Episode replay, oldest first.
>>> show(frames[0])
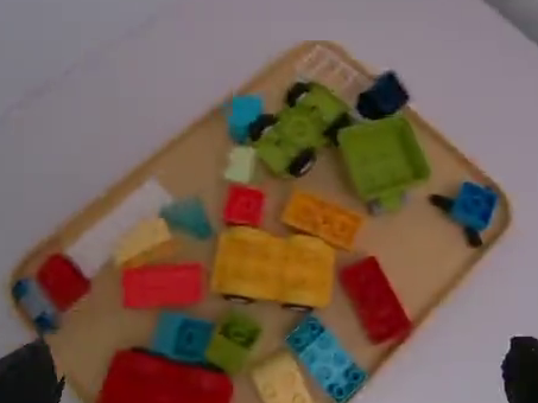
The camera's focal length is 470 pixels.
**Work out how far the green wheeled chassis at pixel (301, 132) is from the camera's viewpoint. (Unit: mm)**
416

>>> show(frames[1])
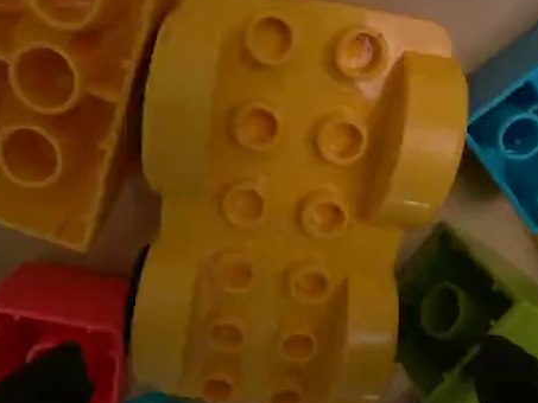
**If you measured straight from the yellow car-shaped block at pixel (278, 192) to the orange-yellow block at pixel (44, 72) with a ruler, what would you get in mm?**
50

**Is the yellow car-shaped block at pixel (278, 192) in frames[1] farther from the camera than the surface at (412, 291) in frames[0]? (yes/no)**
no

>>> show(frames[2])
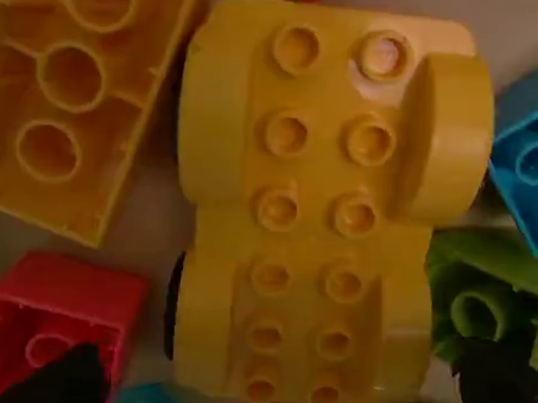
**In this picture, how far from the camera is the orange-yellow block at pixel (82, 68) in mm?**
92

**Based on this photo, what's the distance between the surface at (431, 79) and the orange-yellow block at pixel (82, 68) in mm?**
67

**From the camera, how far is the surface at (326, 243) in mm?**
95

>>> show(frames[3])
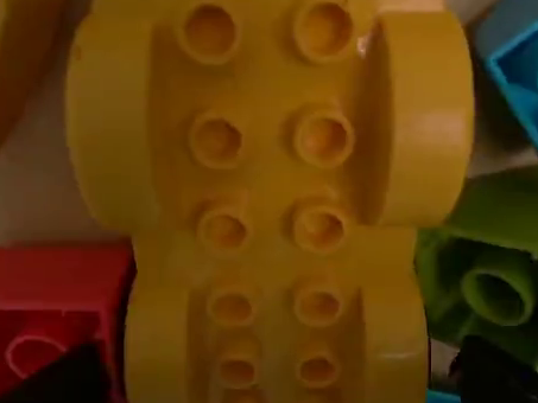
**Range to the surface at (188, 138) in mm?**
71

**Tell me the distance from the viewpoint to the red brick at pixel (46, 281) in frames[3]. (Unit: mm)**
89

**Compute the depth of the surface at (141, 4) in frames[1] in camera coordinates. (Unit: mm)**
84

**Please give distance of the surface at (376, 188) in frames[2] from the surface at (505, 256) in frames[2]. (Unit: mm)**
42

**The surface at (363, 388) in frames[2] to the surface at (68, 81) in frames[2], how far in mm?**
89

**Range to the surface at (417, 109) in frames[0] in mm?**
454

